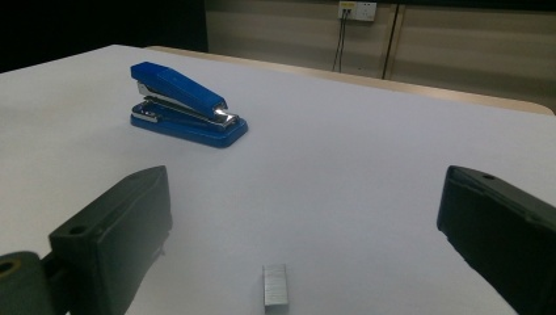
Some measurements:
Operator: How wide does the stapler @ (182,112) measure in centimeters?
Robot: 5.8
Operator: Report the depth value at the stapler @ (182,112). I need it in centimeters.
Robot: 29.7
